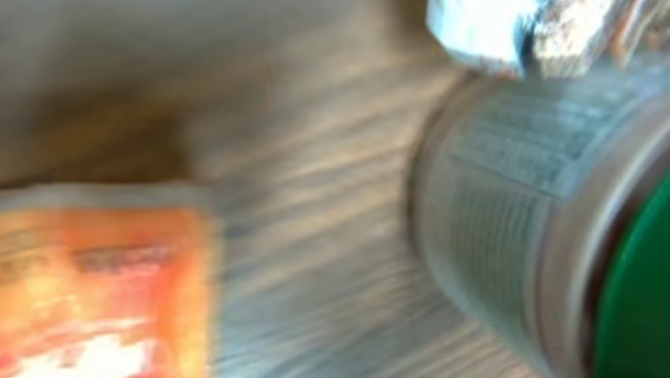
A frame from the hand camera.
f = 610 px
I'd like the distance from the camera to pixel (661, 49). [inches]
4.8

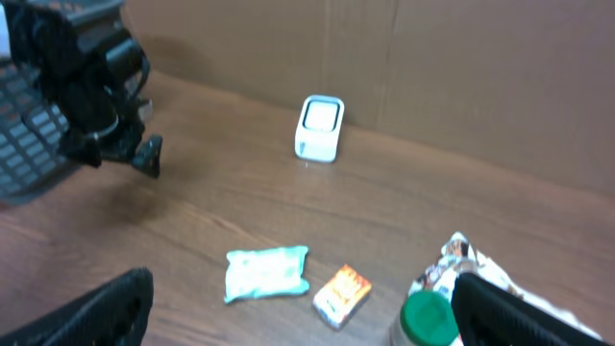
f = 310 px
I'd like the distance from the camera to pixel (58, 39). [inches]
13.4

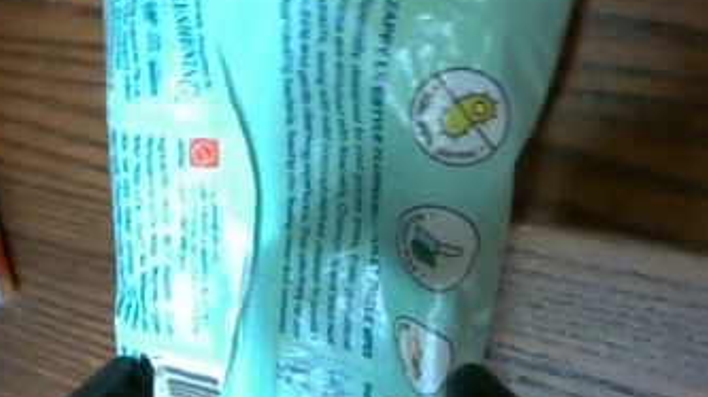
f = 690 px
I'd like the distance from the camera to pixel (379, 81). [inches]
3.6

